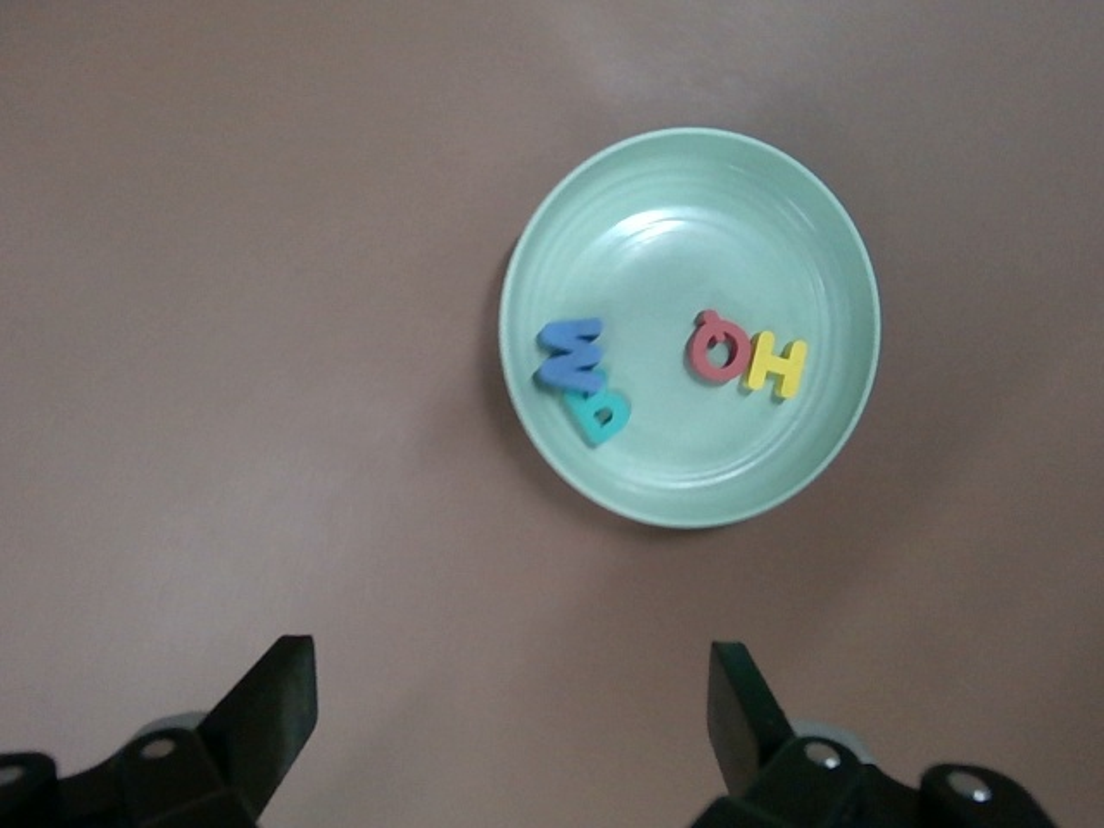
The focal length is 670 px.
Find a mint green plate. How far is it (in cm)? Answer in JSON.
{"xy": [680, 223], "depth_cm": 35.4}
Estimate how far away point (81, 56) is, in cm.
30.8
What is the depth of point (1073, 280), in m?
0.394
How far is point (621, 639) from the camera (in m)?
0.367
